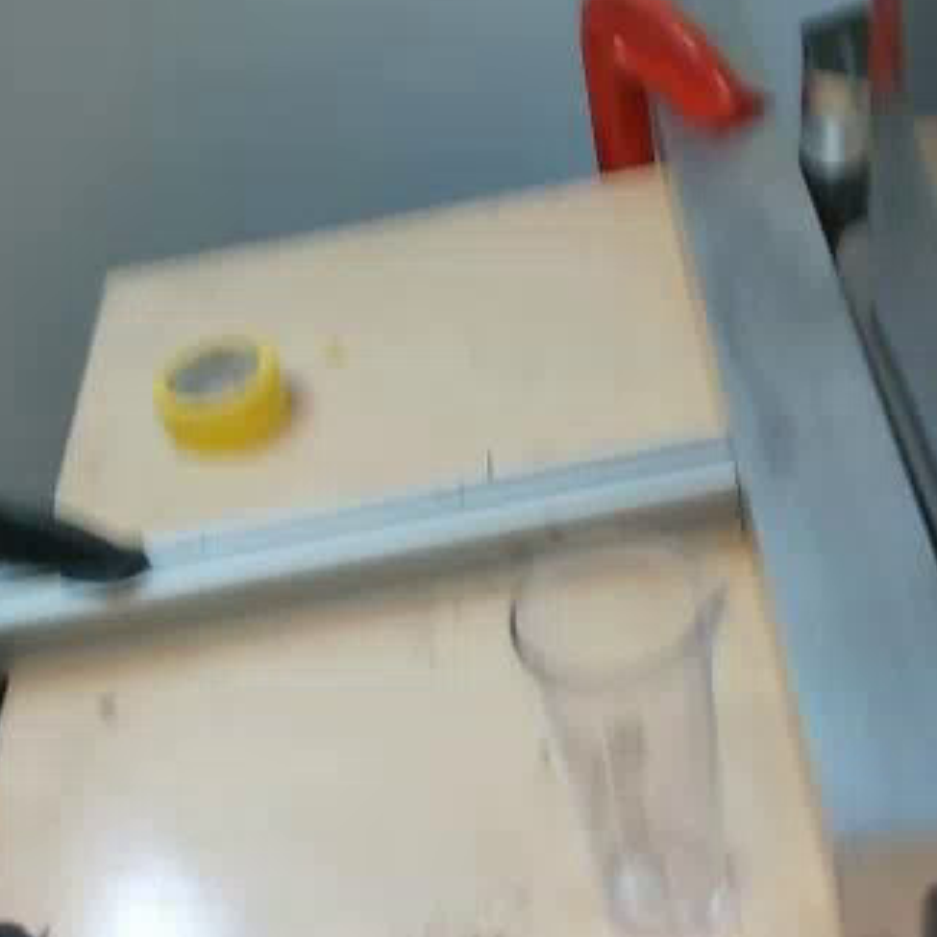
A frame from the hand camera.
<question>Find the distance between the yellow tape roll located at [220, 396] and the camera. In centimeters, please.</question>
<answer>Maybe 72.2 cm.</answer>
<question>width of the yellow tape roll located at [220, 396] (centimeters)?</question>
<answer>Something like 5.4 cm.</answer>
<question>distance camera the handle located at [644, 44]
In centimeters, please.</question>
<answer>About 76.1 cm.</answer>
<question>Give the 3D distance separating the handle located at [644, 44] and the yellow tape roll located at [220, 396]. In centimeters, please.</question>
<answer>That's roughly 24.1 cm.</answer>
